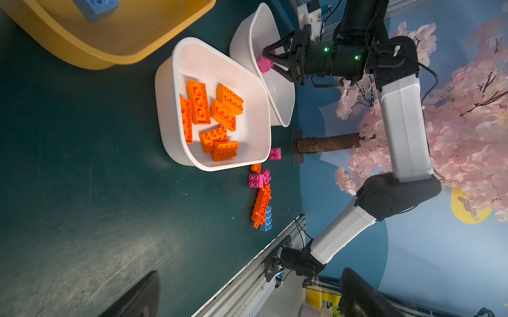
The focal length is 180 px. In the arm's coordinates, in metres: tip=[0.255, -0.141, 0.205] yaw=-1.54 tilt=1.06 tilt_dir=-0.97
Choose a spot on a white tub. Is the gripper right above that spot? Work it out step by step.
White tub: pixel (196, 62)
Where the gripper would land: (104, 226)
Error right in the image ~ 0.098 m
Error up in the image ~ 0.213 m
Image right, in the arm's axes = (cos(yaw), sin(yaw)) = (cos(-1.54), sin(-1.54)) = (0.031, -1.000)
Image up, in the arm's axes = (-sin(yaw), cos(yaw)) = (1.000, 0.031)
Move = error right * image right + error up * image up = 0.098 * (0.031, -1.000) + 0.213 * (1.000, 0.031) = (0.216, -0.091) m
Goal = tip + move = (0.255, -0.141) + (0.216, -0.091) = (0.471, -0.232) m
Length of the move = sqrt(0.216**2 + (-0.091)**2) = 0.234 m
Lined up (within 0.02 m)? 0.234 >= 0.02, so no
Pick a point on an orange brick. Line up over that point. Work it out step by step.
Orange brick: pixel (196, 88)
Where the gripper would land: (104, 226)
Error right in the image ~ 0.113 m
Error up in the image ~ 0.187 m
Image right, in the arm's axes = (cos(yaw), sin(yaw)) = (cos(-1.54), sin(-1.54)) = (0.031, -1.000)
Image up, in the arm's axes = (-sin(yaw), cos(yaw)) = (1.000, 0.031)
Move = error right * image right + error up * image up = 0.113 * (0.031, -1.000) + 0.187 * (1.000, 0.031) = (0.191, -0.107) m
Goal = tip + move = (0.255, -0.141) + (0.191, -0.107) = (0.446, -0.248) m
Length of the move = sqrt(0.191**2 + (-0.107)**2) = 0.219 m
Lined up before moving (within 0.02 m)? 0.219 >= 0.02, so no
